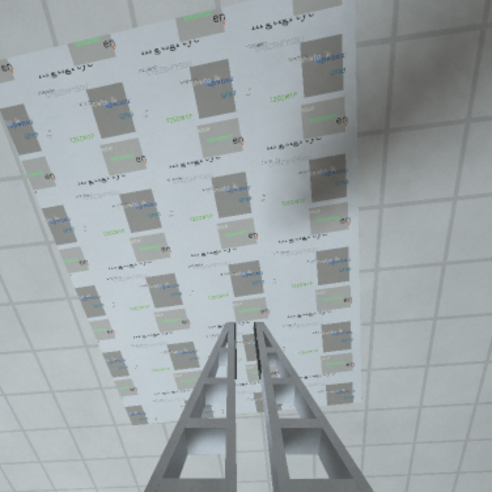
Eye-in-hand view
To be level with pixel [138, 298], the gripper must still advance six centimetres.
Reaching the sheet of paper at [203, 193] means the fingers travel three centimetres to the left, six centimetres up and six centimetres forward.
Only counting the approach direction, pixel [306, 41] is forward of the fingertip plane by six centimetres.
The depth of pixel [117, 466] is twenty-seven centimetres.
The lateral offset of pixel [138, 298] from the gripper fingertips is eight centimetres to the left.
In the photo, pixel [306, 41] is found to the right of the gripper.
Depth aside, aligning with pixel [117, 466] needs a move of twelve centimetres to the left and twenty-two centimetres down.
